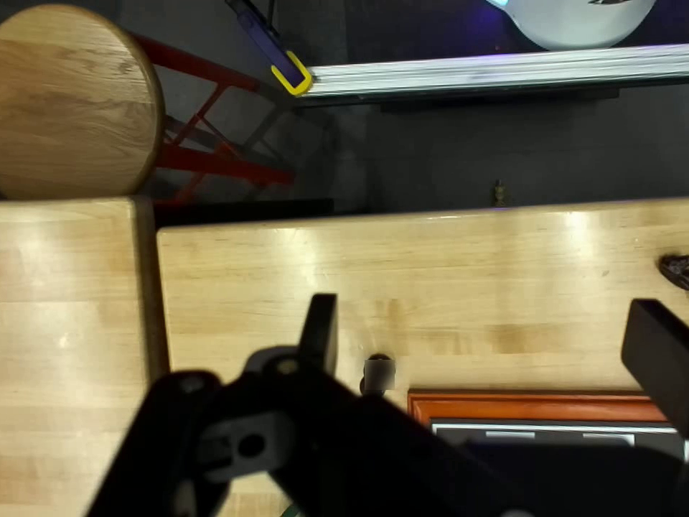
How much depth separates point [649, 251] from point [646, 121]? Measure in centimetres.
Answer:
99.8
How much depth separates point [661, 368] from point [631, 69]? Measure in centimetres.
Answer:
35.6
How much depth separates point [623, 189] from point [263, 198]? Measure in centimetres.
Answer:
23.6
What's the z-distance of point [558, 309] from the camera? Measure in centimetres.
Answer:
43.8
